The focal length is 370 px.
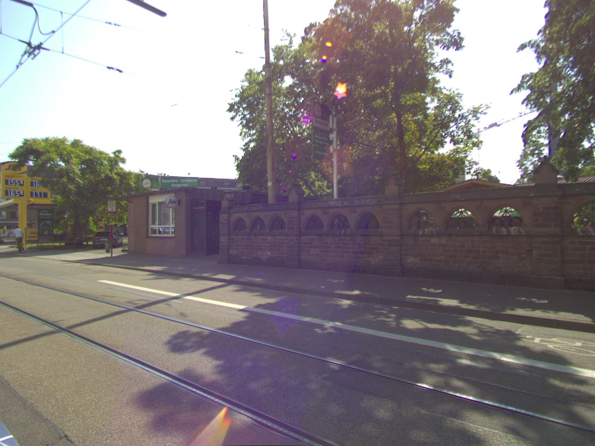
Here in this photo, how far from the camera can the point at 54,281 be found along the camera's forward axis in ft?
35.7

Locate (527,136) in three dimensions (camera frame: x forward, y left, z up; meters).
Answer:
(16.10, -9.48, 3.47)

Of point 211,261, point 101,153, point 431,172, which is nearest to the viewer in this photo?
point 431,172

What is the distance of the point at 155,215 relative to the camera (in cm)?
2076

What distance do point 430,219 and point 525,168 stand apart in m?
78.9

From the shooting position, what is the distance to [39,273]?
42.7 feet

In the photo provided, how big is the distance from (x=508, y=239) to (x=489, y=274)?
898mm

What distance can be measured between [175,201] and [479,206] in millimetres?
13929

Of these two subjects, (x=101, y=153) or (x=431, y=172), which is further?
(x=101, y=153)

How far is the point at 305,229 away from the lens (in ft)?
41.3

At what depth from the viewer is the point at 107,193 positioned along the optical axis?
31434 mm

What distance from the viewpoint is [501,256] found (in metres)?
9.08

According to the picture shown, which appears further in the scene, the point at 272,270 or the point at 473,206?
the point at 272,270

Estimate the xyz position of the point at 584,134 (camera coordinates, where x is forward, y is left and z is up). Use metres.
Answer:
(14.10, -10.22, 3.08)

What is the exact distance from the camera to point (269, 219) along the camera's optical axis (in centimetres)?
1349

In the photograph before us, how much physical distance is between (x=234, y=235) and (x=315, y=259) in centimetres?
385

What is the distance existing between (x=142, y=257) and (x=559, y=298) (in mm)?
18402

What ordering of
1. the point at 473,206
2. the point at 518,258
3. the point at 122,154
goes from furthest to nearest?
the point at 122,154 → the point at 473,206 → the point at 518,258

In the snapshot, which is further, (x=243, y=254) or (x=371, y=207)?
(x=243, y=254)

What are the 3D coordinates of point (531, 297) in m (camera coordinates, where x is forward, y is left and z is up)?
(7.59, -4.52, -1.42)

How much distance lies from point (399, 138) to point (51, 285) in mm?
11679

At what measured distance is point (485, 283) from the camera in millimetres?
9059

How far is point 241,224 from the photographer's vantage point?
1449 centimetres
